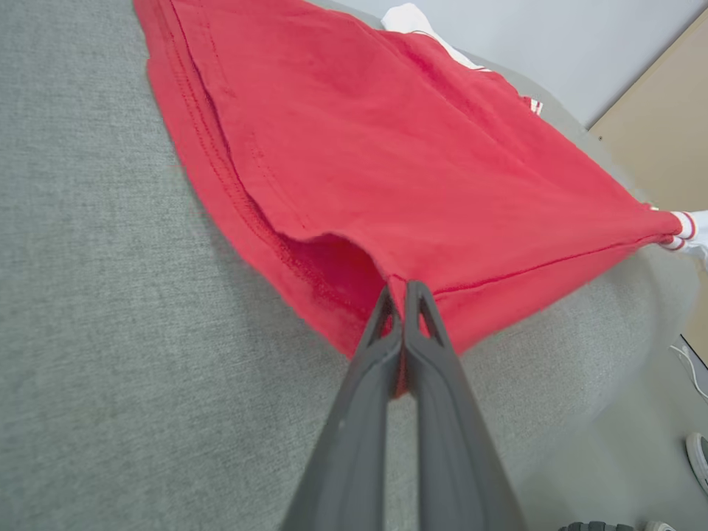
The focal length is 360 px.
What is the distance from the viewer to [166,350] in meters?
0.132

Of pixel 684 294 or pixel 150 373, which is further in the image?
pixel 684 294

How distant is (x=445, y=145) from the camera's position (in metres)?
0.264

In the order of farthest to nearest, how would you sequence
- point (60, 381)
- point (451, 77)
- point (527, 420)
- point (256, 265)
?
point (451, 77) → point (527, 420) → point (256, 265) → point (60, 381)

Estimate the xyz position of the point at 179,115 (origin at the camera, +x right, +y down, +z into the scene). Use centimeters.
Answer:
(-8.3, -7.2, 18.5)

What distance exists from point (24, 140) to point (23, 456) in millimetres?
116

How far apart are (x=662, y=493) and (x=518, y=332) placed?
2.427 feet

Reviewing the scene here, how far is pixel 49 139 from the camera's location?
15.4 centimetres

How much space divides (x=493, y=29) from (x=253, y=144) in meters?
0.705

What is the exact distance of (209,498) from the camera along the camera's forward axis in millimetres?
115

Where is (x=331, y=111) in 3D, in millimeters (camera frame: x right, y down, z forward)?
(-14, -100, 240)

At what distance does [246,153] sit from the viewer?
192mm

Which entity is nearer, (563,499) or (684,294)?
(684,294)

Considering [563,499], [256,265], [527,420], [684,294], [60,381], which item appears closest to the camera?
[60,381]

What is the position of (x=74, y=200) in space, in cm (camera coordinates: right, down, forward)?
(-10.4, -2.4, 14.5)

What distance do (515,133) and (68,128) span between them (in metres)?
0.319

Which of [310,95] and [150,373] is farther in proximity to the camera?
[310,95]

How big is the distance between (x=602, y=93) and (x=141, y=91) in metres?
1.277

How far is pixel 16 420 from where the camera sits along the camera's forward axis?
0.107 meters

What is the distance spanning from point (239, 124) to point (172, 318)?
0.370ft

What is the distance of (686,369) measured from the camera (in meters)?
0.897

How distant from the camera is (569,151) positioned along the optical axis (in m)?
0.312

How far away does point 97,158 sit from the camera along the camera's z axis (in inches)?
6.21
